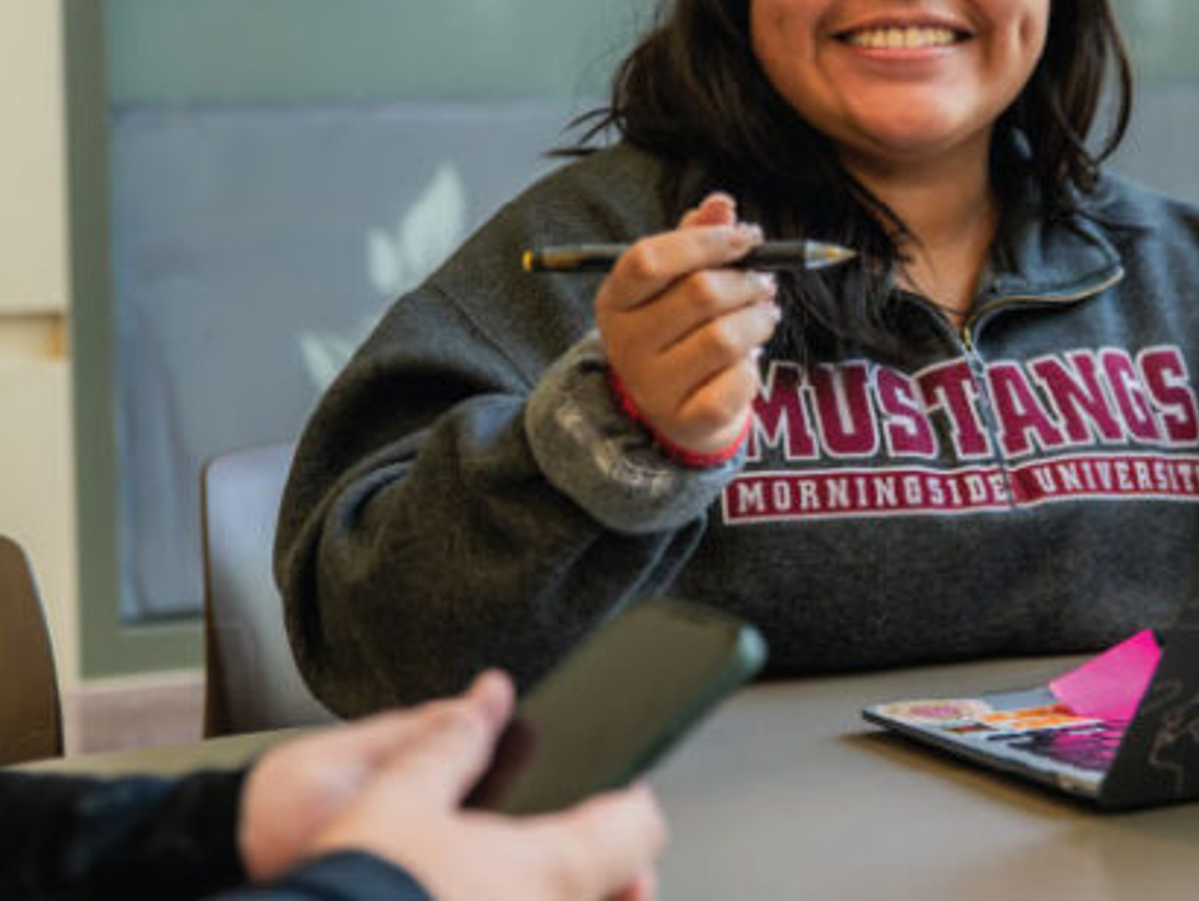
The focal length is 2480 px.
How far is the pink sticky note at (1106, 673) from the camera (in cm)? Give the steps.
Edge pixels: (1056, 705), (1160, 647)
True span ~ 6.2 cm
Span in pixels = sqrt((1160 - 1056)**2 + (705 - 647)**2) = 119 px
Depth = focal length * true span / span in pixels = 2480 * 6.2 / 119 = 129.2 cm
